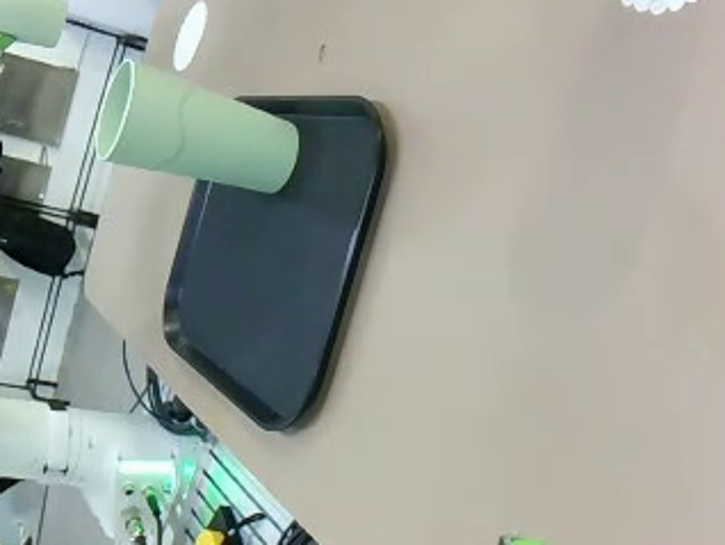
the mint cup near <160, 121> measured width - 0.069 m
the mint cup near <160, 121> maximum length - 0.171 m
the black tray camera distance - 0.713 m
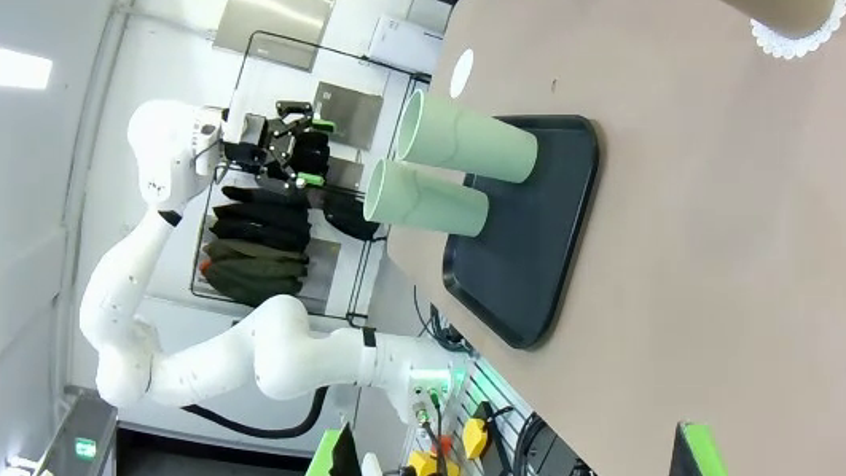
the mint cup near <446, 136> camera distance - 0.633 m
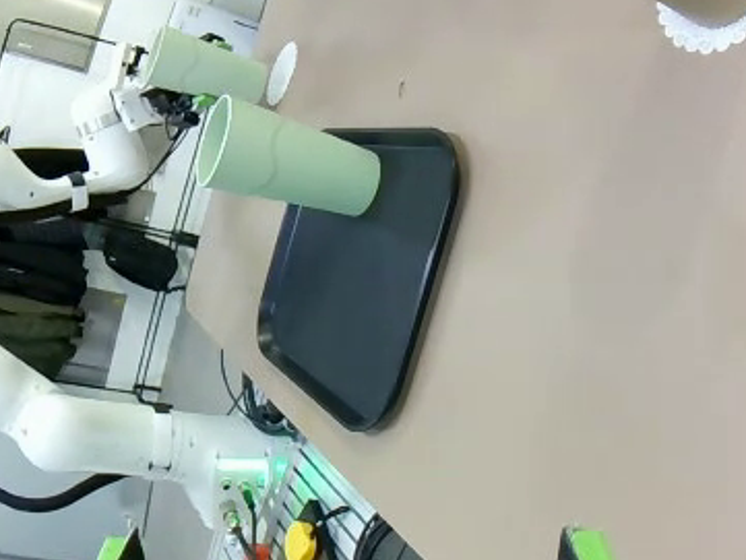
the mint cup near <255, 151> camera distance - 0.628 m
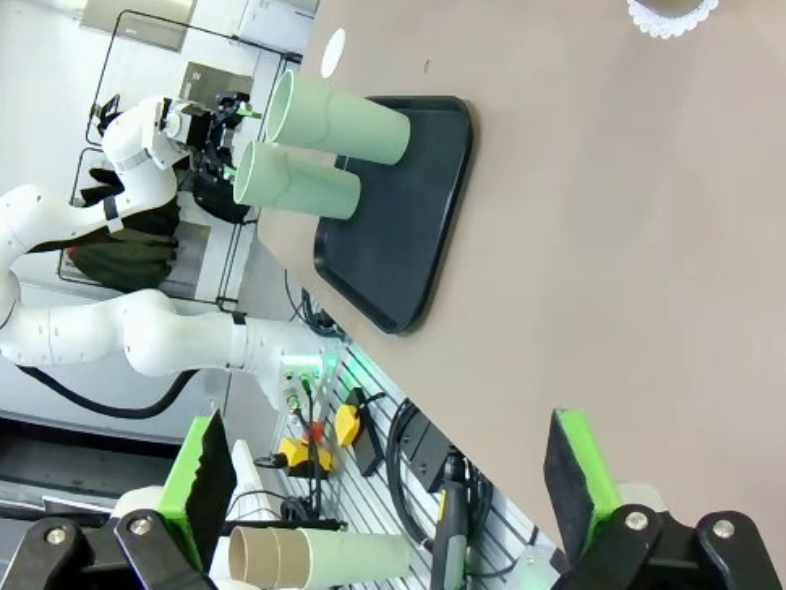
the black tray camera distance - 0.710 m
